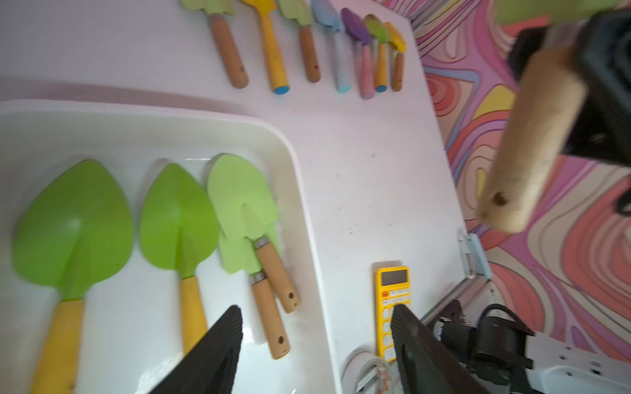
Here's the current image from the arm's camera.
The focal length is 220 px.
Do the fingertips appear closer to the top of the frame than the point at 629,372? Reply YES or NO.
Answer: YES
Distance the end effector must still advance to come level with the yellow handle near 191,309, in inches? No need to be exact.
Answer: 3 in
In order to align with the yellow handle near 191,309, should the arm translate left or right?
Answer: left
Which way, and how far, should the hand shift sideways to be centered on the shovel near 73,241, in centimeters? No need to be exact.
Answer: left by 20 cm
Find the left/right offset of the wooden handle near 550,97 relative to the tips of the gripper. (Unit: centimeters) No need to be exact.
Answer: right by 11 cm
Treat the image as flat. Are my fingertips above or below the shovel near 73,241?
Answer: below
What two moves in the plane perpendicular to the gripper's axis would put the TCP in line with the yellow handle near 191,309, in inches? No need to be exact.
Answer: left by 5 in and down by 4 in
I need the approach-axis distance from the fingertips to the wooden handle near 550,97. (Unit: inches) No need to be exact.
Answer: 2 in
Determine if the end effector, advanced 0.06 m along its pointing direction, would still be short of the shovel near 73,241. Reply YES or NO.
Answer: YES
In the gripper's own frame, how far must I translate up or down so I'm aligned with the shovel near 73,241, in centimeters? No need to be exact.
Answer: down by 3 cm
